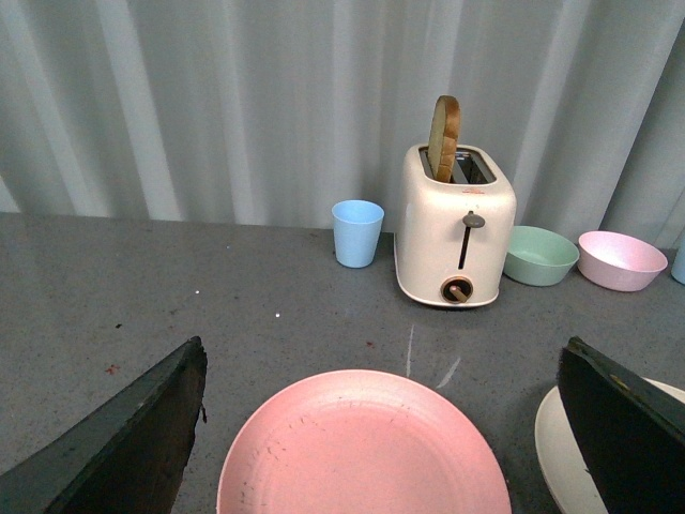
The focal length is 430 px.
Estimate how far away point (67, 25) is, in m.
0.632
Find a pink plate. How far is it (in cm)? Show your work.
Location: (350, 439)
Endpoints: (233, 441), (485, 441)
Size in the image = 485 - 233 = 252 px
Physical size ≈ 22.0 cm
Depth = focal length × physical size / size in the image = 430 × 22.0 / 252 = 37.5 cm
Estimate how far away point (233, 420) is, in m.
0.421
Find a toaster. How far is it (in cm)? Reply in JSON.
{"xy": [455, 225], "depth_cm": 50.3}
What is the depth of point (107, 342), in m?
0.506
